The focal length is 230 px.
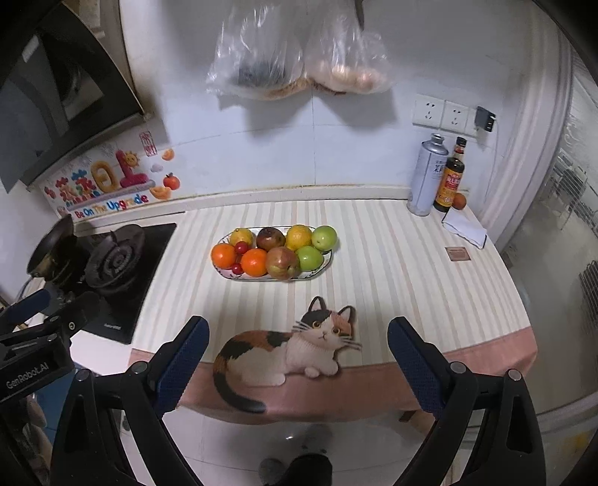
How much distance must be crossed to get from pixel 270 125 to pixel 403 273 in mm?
481

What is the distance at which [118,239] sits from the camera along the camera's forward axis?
1.954 ft

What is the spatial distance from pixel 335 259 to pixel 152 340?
463 mm

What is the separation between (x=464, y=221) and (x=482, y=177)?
0.688 ft

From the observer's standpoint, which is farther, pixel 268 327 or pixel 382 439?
pixel 382 439

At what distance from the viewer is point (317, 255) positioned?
0.48 meters

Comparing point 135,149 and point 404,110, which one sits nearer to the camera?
point 404,110

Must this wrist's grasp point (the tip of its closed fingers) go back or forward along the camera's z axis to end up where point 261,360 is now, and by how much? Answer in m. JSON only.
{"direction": "forward", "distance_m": 0.260}

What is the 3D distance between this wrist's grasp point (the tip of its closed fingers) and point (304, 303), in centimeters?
34.0

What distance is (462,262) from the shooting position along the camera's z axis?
49.5 cm

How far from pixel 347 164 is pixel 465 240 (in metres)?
0.41

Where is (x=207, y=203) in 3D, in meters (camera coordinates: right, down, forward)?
(-0.283, -0.161, 0.681)

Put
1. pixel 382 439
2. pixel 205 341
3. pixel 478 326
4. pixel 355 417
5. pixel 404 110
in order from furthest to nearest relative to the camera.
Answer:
pixel 382 439
pixel 404 110
pixel 478 326
pixel 355 417
pixel 205 341

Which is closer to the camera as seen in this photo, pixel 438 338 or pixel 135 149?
pixel 438 338

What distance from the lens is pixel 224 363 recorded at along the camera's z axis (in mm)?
386

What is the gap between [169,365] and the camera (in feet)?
0.24

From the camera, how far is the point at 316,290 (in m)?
0.48

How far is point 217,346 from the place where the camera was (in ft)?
1.34

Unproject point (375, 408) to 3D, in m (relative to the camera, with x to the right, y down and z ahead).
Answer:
(0.135, 0.267, 0.318)

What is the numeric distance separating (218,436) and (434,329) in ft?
3.58

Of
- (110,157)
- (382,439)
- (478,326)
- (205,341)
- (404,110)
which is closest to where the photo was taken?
(205,341)

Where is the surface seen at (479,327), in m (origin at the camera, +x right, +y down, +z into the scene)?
(0.406, 0.163, 0.377)

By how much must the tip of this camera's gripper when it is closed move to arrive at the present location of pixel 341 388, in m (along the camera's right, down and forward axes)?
(0.076, 0.196, 0.216)

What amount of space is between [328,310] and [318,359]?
0.337ft

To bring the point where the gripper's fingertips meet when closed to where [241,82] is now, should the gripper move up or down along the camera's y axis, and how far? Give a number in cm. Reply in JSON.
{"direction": "up", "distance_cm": 35.1}

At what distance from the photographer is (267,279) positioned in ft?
1.64

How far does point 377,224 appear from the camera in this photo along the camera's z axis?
59.9 cm
